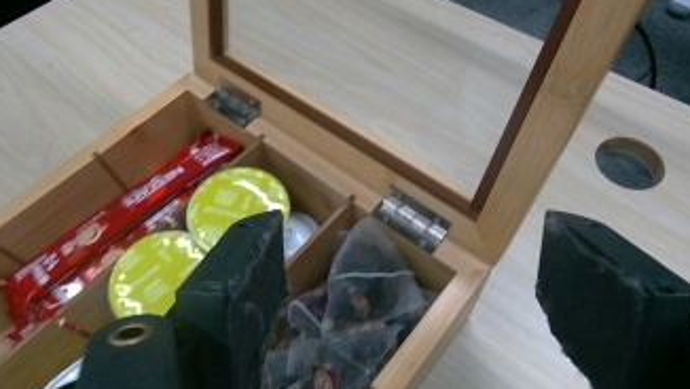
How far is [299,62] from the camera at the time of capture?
0.26 metres

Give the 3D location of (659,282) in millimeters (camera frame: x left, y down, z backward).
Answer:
(-46, 13, -63)

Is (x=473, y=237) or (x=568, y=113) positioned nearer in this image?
(x=568, y=113)

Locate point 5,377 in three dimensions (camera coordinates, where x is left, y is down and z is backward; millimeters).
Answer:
(156, 84, -217)

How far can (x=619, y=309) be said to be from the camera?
0.07 metres

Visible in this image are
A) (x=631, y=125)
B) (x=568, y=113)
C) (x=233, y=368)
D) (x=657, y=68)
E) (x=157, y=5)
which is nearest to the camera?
(x=233, y=368)

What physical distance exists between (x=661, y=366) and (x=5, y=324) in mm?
342

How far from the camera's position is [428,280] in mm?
241

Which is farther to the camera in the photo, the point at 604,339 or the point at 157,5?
the point at 157,5

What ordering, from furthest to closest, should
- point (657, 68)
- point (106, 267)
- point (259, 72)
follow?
point (657, 68)
point (259, 72)
point (106, 267)

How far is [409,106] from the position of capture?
230 millimetres

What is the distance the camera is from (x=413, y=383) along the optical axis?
0.22 meters

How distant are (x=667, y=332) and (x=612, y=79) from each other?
1.273 feet

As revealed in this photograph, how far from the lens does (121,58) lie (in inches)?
17.28

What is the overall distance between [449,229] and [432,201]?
0.053 feet

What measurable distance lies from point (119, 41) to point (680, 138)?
0.50 meters

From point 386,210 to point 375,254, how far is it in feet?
0.09

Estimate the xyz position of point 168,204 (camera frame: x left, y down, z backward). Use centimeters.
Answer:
(10.5, 0.6, -28.0)

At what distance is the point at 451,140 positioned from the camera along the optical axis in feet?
0.72

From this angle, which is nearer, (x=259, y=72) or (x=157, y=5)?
(x=259, y=72)

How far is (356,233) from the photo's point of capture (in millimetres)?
226

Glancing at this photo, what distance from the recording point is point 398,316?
22.7 cm

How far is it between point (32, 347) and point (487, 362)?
23.6 cm
